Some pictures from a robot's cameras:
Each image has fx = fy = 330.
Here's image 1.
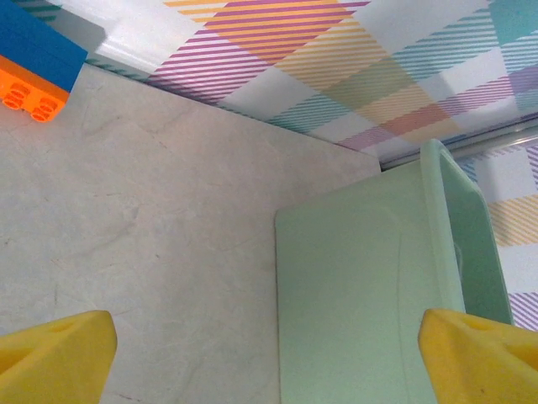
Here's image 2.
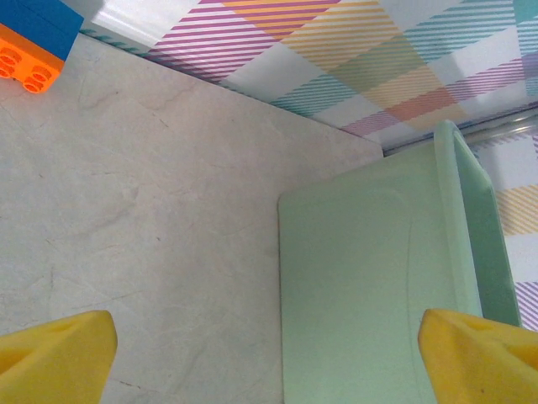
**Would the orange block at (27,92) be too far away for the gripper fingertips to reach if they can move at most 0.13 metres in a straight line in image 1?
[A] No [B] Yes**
B

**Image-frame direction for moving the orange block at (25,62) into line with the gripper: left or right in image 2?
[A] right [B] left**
A

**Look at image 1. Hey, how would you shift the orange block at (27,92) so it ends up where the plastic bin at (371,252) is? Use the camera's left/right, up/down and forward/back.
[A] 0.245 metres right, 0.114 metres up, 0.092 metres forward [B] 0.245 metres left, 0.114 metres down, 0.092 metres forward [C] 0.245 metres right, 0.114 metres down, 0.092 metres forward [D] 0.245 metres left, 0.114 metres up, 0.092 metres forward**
C

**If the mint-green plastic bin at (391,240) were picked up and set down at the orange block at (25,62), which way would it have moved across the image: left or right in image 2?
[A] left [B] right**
A

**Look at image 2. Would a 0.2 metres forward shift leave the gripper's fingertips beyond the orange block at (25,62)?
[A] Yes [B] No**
A

